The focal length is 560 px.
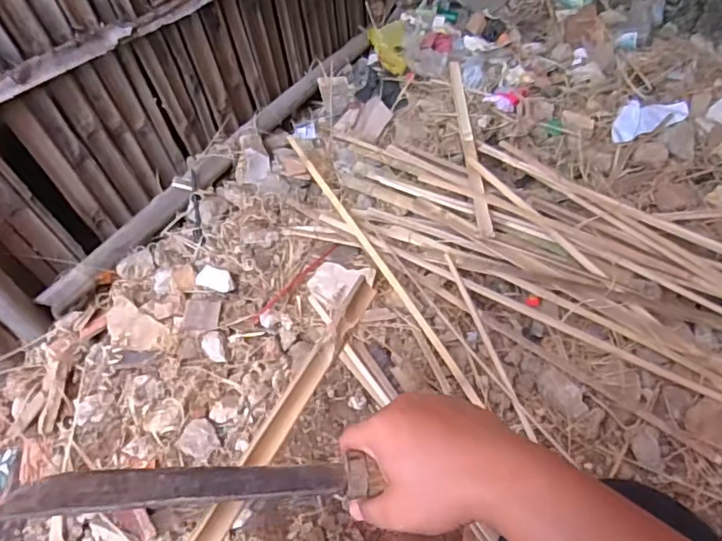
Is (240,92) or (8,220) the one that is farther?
(240,92)

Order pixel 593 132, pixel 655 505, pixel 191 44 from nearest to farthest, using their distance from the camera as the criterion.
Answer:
1. pixel 655 505
2. pixel 191 44
3. pixel 593 132

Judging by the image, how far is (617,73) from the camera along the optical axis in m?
1.259

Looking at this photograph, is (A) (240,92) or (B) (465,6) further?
(B) (465,6)

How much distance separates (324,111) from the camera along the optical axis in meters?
1.281

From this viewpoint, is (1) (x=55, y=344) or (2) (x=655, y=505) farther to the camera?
(1) (x=55, y=344)

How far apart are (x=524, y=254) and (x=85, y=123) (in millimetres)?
755

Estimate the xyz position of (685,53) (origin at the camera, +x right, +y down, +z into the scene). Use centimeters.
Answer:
(80.4, -53.9, 131.5)

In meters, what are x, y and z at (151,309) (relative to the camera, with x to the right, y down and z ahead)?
(-0.335, 0.062, 0.927)

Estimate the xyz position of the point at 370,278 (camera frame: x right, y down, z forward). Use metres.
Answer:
(0.019, 0.013, 0.972)

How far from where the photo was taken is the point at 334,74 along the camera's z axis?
1.318 m

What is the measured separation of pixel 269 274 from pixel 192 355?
0.610 ft

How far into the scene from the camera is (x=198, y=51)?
1037 mm

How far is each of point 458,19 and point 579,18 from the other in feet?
1.024

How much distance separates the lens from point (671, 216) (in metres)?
0.969

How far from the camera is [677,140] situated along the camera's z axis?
110.8cm

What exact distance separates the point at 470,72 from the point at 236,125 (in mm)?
547

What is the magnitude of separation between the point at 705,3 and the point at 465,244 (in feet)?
3.157

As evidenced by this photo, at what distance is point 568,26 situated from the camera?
4.482 feet

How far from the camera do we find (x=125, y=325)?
900 mm

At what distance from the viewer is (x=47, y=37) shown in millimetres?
820

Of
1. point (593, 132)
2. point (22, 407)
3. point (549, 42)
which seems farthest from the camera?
point (549, 42)

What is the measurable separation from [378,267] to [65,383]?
0.510m
